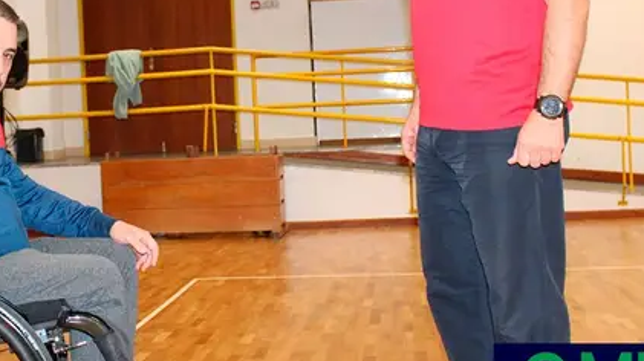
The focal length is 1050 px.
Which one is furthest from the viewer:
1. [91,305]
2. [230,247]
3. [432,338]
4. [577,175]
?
[577,175]

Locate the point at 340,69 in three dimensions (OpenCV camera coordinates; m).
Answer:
(0.15, -0.94, 8.97)

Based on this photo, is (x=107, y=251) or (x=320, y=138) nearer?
(x=107, y=251)

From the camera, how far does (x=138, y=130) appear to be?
9255 mm

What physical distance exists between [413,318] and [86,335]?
2220 mm

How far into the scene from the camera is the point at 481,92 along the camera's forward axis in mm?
1838

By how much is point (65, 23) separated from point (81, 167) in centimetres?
242

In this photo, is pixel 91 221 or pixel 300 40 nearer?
pixel 91 221

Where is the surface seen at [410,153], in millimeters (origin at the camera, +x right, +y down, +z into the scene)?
(173, -54, 2113)

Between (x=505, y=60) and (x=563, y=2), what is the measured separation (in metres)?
0.14

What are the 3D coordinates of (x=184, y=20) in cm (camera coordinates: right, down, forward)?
(-121, -140, 909)

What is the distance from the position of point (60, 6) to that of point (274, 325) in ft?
19.8

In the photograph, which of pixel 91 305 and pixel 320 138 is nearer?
pixel 91 305

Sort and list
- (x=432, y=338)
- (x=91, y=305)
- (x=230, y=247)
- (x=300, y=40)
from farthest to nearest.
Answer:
(x=300, y=40) > (x=230, y=247) > (x=432, y=338) > (x=91, y=305)

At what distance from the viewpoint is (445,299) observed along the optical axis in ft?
6.73

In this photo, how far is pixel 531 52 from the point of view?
1.84 meters

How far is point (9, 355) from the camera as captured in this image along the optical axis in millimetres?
3269

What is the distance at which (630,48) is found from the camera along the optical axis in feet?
27.2

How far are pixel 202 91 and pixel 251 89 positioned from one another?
559 mm

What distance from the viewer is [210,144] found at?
29.3ft

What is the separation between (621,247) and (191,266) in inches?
89.6

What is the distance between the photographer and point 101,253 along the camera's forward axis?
6.39 ft

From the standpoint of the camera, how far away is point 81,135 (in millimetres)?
9261
